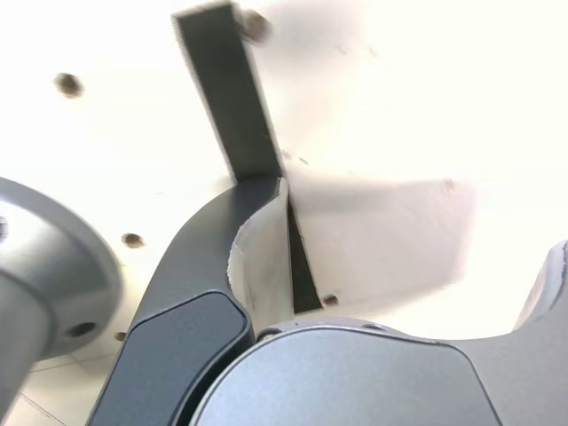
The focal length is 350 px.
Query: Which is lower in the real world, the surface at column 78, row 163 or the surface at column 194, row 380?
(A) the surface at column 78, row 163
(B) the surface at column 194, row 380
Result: (A)
